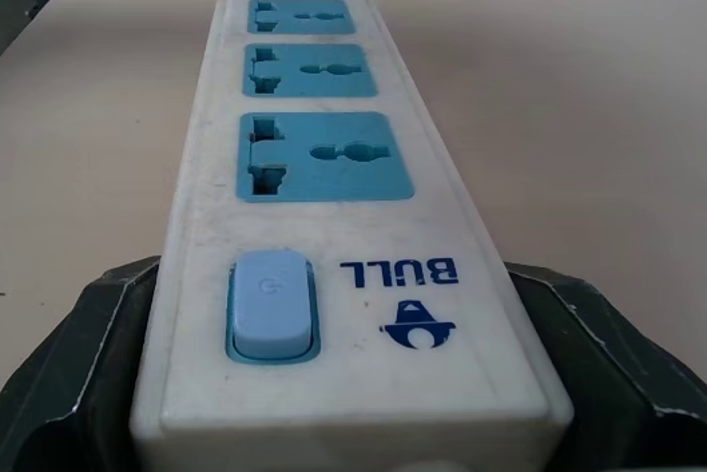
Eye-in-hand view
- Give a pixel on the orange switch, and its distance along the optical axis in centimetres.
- The camera can't see the orange switch from here.
- Point to the pale blue switch.
- (270, 301)
- Point to the strip, then give the depth in centimetres.
- (325, 211), 8.7 cm
